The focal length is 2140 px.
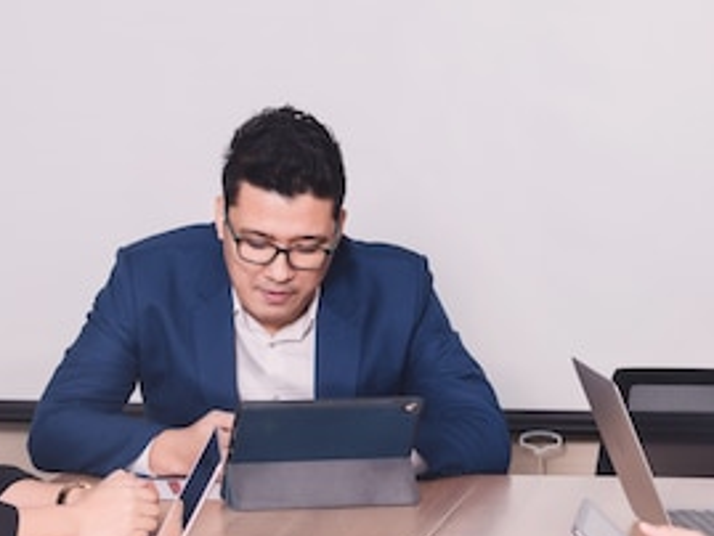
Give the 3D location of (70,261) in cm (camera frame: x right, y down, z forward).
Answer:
(-68, -2, 508)

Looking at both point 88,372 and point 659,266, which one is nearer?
point 88,372

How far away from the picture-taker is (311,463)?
3437mm

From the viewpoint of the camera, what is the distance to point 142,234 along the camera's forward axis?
5023mm

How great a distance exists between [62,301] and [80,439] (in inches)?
56.1

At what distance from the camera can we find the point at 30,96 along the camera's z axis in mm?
5078

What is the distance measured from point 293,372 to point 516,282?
3.29 feet

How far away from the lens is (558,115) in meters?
4.85

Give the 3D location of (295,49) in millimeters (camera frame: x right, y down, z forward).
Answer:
(-141, -505, 4930)

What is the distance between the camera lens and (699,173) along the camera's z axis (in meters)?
4.81

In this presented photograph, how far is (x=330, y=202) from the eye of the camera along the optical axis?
3.72m

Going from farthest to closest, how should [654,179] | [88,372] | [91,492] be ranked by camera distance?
[654,179] > [88,372] > [91,492]

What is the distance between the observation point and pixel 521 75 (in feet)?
15.9

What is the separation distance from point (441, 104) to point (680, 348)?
77cm

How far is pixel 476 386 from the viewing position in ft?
13.1

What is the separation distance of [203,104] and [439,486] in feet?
5.14

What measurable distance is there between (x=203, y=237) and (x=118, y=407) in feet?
1.18

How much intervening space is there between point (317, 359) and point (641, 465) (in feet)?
3.76

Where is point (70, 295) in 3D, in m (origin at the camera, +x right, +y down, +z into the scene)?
(-0.68, 0.07, 5.09)

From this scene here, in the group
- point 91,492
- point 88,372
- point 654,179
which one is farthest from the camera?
point 654,179

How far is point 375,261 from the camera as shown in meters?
4.06

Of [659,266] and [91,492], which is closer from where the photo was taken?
[91,492]

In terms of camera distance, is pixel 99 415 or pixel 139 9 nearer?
pixel 99 415
